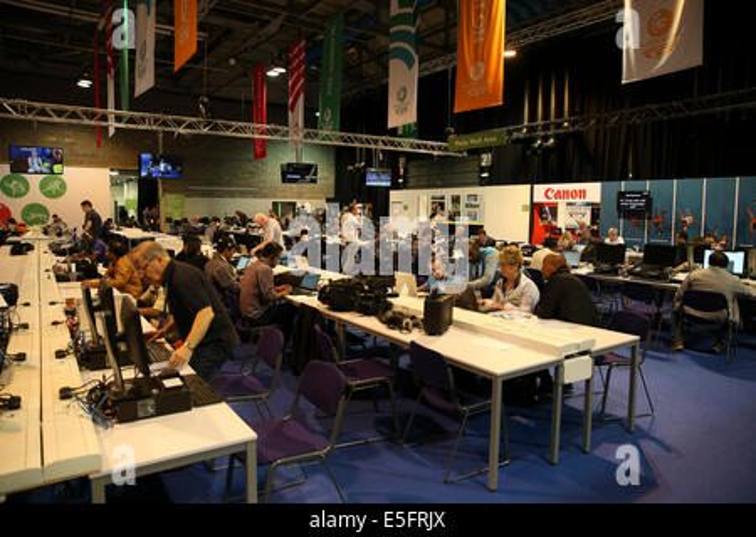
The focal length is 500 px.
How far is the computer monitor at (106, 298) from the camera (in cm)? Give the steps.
Endpoints: (101, 279), (116, 317)
True size ~ 17.8 cm
Size in the image = sqrt((116 - 101)**2 + (317 - 279)**2) = 41 px
Distance = focal length * true size / size in the image = 500 * 17.8 / 41 = 217.1 cm
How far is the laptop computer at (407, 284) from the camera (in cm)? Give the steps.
Endpoints: (405, 272), (405, 295)
True size ~ 23.5 cm
Size in the image = 295 - 272 = 23 px
Distance = focal length * true size / size in the image = 500 * 23.5 / 23 = 510.9 cm
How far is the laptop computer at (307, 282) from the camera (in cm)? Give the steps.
Endpoints: (295, 287), (319, 287)
True size ~ 27.2 cm
Size in the image = 319 - 295 = 24 px
Distance = focal length * true size / size in the image = 500 * 27.2 / 24 = 566.7 cm
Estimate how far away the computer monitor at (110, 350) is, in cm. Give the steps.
Endpoints: (104, 311), (121, 389)
True size ~ 32.9 cm
Size in the image = sqrt((121 - 104)**2 + (389 - 311)**2) = 80 px
Distance = focal length * true size / size in the image = 500 * 32.9 / 80 = 205.6 cm
